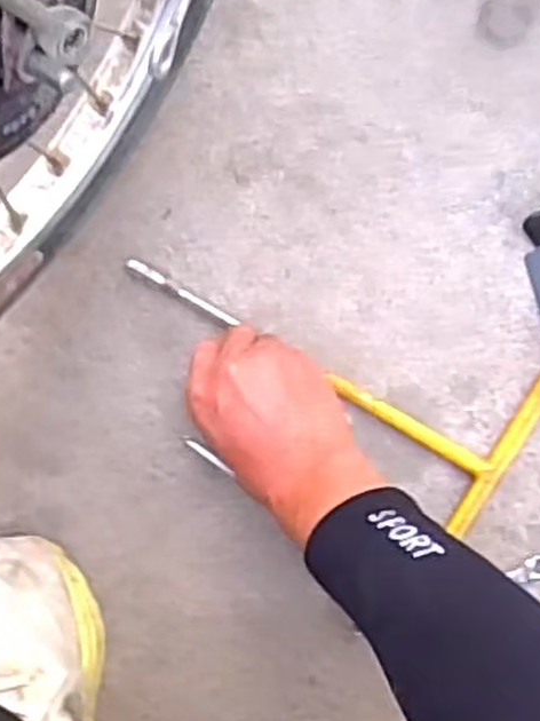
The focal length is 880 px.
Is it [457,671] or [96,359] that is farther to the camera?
[96,359]

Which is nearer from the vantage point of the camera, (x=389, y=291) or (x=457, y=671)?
(x=457, y=671)

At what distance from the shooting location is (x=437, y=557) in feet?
1.28

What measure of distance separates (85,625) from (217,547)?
0.10 meters

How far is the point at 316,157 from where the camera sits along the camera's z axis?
59.4 centimetres

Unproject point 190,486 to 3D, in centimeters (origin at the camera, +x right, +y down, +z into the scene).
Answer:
(-5.4, 8.7, 60.9)

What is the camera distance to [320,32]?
1.951 ft

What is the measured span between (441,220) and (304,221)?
9.1 centimetres

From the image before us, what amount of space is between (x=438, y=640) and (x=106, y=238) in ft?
1.18

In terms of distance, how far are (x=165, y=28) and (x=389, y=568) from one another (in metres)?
0.33

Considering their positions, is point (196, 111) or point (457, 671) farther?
point (196, 111)

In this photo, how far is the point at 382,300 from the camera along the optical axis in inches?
23.38

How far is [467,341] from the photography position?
23.28 inches

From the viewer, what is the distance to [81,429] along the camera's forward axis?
616mm

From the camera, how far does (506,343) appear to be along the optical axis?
1.926ft

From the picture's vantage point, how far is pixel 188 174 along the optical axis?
1.980ft

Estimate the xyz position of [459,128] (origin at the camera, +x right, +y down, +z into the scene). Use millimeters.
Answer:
(127, -156, 589)

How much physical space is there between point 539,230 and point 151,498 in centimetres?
31.5

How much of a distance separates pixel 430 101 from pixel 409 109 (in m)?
0.02

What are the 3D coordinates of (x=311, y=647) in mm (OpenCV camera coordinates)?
(29, 196, 606)

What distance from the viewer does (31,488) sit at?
2.032ft
